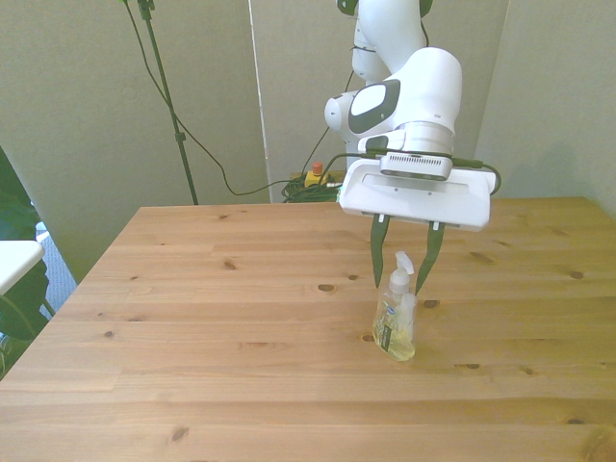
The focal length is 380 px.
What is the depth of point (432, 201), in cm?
50.0
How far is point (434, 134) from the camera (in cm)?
49.7
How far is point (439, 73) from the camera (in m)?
0.512
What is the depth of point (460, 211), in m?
0.487
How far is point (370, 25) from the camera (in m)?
0.659
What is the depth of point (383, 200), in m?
0.519
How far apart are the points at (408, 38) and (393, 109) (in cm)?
21.9
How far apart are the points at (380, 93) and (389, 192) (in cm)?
14.8
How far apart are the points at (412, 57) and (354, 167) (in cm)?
18.4
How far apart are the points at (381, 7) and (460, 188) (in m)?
0.357
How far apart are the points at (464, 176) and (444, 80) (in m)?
0.134
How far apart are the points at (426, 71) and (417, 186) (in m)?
0.158
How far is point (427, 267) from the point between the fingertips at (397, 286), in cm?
4.8
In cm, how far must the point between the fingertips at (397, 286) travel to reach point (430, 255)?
6.0
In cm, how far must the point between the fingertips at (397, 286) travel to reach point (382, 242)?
6.2
